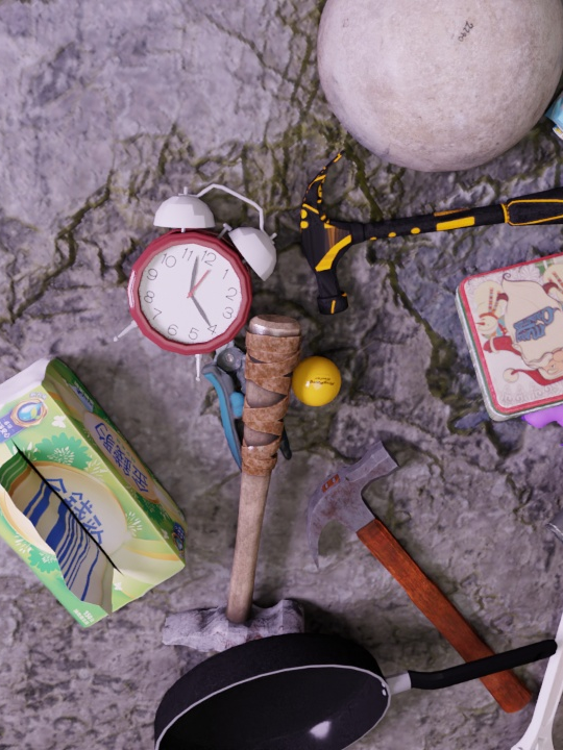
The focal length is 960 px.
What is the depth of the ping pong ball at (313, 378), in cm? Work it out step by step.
Edges: (316, 356), (316, 406)
Physical span across the line of sight ≈ 4.0 cm
Span in pixels = 406 - 356 = 50 px
Depth = focal length × physical span / span in pixels = 960 × 4.0 / 50 = 76.8 cm
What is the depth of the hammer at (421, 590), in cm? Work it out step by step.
Edges: (365, 450), (517, 712)
Physical span across the line of sight ≈ 27.0 cm
Span in pixels = √((517 - 365)² + (712 - 450)²) = 303 px
Depth = focal length × physical span / span in pixels = 960 × 27.0 / 303 = 85.5 cm
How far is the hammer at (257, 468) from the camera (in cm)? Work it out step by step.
Edges: (251, 321), (251, 641)
Physical span across the line of sight ≈ 26.0 cm
Span in pixels = 641 - 321 = 320 px
Depth = focal length × physical span / span in pixels = 960 × 26.0 / 320 = 78.0 cm
